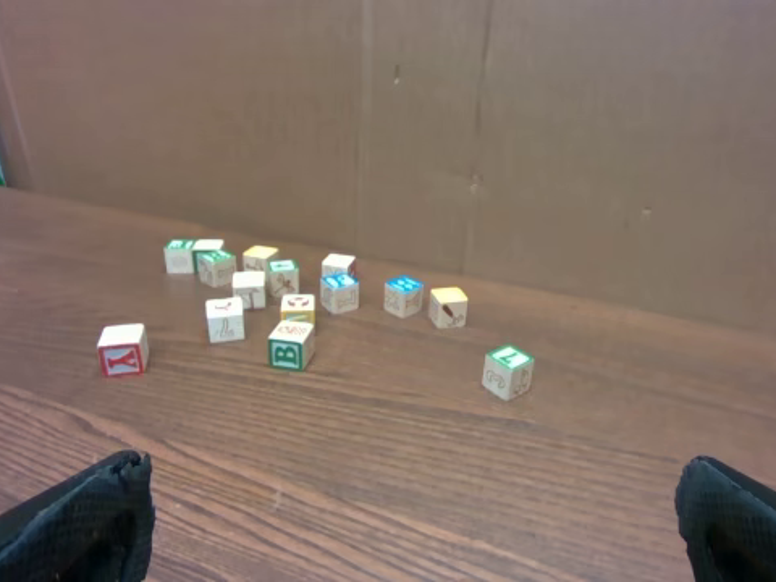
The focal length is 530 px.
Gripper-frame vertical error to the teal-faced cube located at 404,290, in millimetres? down by 150
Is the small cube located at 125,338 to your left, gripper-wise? Yes.
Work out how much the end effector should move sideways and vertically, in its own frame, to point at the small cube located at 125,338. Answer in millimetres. left by 243, down by 138
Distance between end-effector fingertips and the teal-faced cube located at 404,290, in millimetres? 438
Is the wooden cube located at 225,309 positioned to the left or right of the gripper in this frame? left
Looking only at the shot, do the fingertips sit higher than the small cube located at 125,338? No.
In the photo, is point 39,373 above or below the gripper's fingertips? Above.
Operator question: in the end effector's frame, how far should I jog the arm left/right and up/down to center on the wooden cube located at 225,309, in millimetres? left by 184, down by 142
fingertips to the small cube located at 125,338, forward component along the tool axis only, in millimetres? 289
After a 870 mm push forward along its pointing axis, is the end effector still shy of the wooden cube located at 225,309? No.
